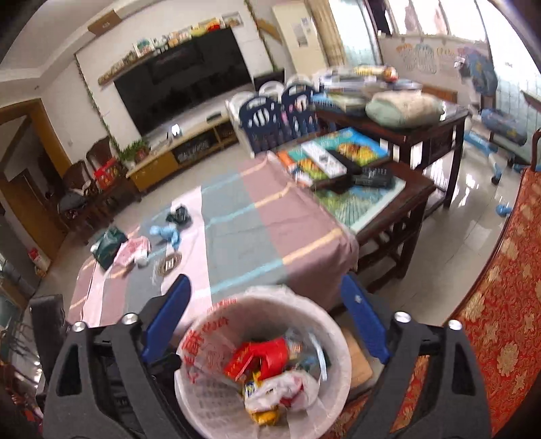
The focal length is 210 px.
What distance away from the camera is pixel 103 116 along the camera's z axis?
1874 mm

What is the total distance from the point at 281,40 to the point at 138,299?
329.8cm

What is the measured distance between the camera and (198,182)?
78.89 inches

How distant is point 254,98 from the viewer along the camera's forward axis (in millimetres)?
1453

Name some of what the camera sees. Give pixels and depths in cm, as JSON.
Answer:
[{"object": "striped pink-and-grey cloth", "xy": [263, 236], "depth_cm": 45.1}, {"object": "green packet", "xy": [108, 245], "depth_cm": 58.0}]

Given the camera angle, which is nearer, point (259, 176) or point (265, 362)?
point (265, 362)

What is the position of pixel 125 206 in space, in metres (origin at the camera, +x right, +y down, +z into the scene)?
(-1.968, -0.180, 2.391)

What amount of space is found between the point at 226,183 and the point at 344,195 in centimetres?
40.1

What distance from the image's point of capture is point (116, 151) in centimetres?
222.7

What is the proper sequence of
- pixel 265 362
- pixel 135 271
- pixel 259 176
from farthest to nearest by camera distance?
1. pixel 259 176
2. pixel 135 271
3. pixel 265 362

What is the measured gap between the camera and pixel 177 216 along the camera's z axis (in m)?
0.57

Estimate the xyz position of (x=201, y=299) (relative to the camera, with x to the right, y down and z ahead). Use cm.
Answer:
(-13.2, 15.9, 37.6)

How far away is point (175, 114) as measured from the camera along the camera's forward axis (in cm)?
228.2

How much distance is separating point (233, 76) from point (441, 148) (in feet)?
8.55

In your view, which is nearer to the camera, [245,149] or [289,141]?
[289,141]

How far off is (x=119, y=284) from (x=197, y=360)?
37.7cm

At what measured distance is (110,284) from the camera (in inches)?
19.74

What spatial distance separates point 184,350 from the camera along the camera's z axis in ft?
0.95
